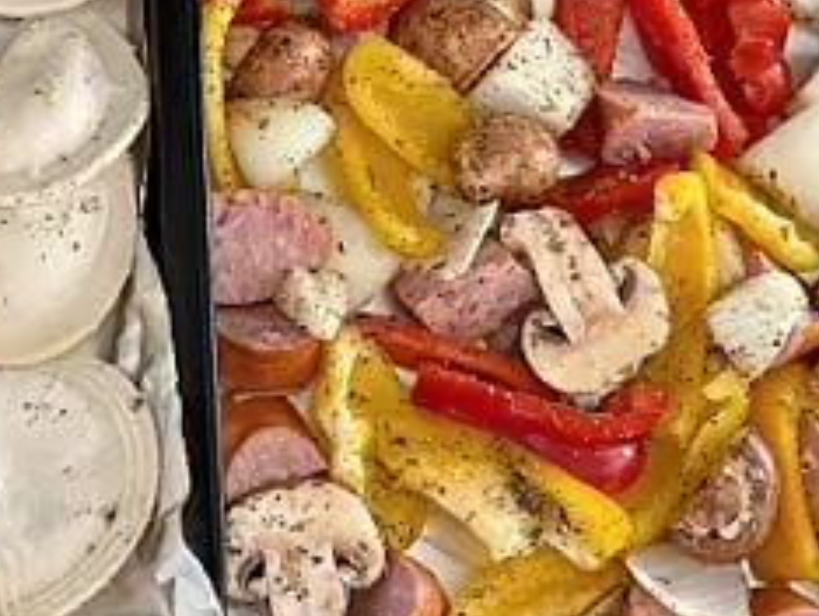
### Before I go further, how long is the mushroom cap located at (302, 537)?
4.6 cm

